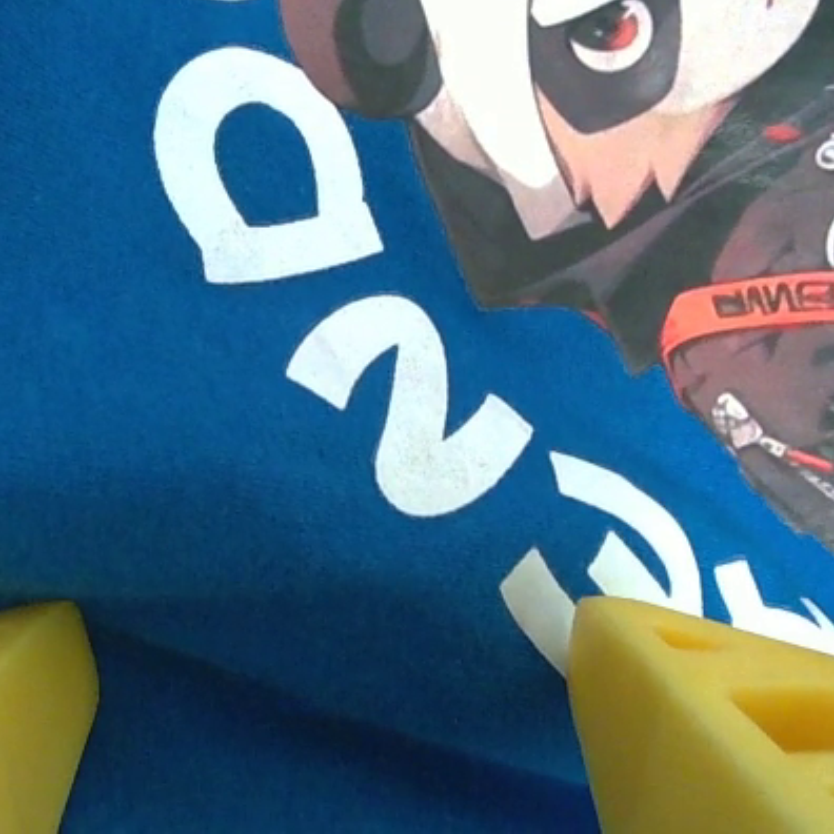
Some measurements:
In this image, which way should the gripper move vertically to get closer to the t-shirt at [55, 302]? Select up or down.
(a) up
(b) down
a
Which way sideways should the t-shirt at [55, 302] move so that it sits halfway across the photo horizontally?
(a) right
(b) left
a
